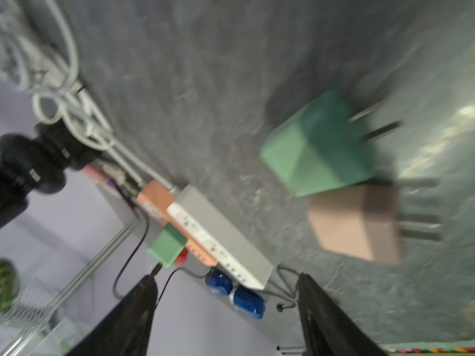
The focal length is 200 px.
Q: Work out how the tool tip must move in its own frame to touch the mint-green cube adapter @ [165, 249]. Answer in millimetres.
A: 87 to the left, then 130 down, then 147 forward
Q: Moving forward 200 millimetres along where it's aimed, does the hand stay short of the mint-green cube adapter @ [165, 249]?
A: no
